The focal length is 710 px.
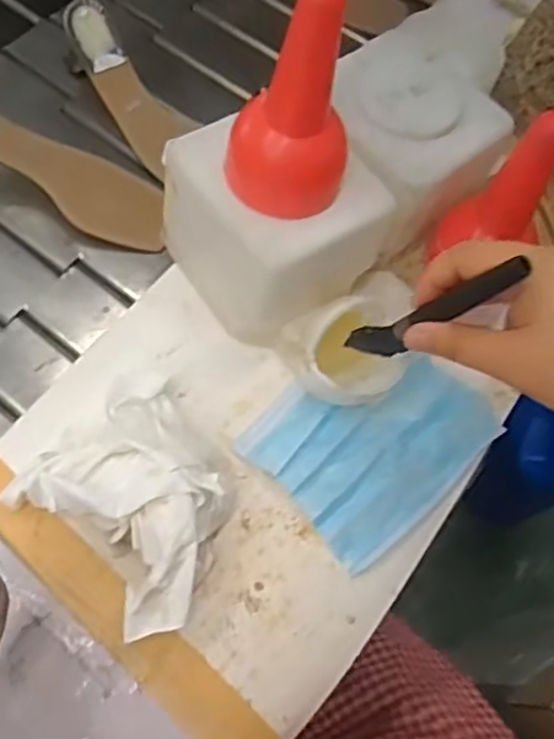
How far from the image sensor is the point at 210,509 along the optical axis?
15.98 inches

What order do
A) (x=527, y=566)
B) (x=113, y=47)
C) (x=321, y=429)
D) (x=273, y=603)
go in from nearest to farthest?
(x=273, y=603), (x=321, y=429), (x=113, y=47), (x=527, y=566)

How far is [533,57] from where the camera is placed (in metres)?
0.588

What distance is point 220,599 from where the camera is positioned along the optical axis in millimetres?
432

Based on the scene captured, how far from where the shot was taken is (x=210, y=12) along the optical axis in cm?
70.8

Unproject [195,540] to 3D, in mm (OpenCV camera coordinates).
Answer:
(-46, 96, 400)

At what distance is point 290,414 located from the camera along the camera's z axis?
482 mm

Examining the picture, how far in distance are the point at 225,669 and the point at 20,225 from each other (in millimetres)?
381

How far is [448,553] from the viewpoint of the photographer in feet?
4.005

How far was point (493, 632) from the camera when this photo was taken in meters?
1.196

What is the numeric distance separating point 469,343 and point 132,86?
0.410m

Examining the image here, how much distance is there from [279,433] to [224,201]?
0.517 ft

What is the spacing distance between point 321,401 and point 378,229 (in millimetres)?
120

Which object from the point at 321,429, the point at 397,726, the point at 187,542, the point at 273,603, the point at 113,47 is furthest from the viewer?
the point at 113,47

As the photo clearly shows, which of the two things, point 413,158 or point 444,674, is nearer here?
point 413,158

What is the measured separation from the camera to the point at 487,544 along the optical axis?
3.960 feet

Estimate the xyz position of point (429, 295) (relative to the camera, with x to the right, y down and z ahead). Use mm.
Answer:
(82, -40, 388)

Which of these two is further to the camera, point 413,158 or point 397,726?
point 397,726

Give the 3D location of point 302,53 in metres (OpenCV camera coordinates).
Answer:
(0.013, -0.158, 0.347)

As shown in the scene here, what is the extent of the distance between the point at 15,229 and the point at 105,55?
17.6cm

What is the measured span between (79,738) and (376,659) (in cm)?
29.1

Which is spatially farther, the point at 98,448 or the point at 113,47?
the point at 113,47

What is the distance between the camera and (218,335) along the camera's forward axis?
0.510 metres
